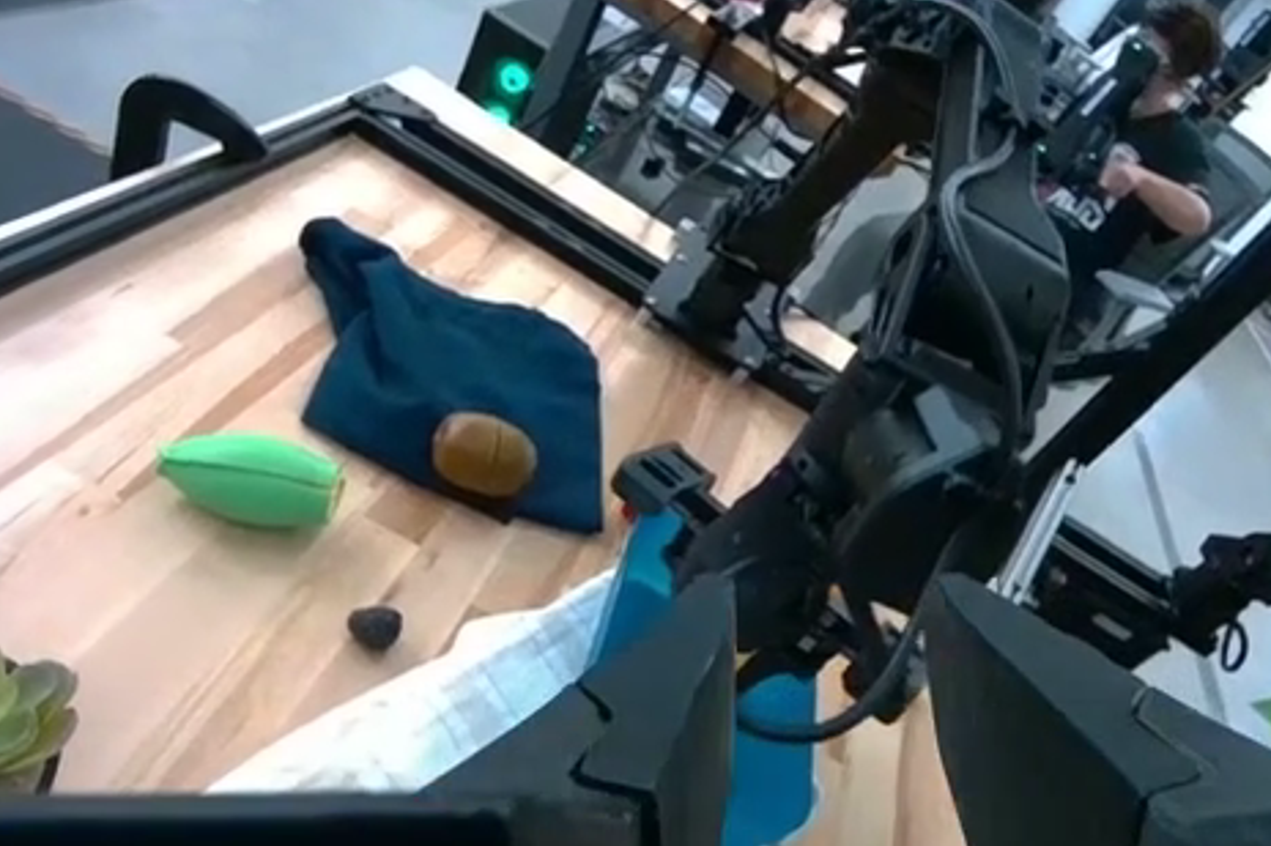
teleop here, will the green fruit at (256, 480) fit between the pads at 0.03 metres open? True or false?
False
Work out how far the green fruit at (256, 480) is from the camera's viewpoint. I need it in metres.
About 0.474 metres
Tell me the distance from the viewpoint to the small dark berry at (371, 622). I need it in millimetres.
About 477 millimetres
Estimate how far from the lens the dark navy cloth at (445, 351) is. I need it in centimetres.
About 65.0 centimetres
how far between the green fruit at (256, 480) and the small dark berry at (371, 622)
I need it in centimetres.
About 9.8 centimetres
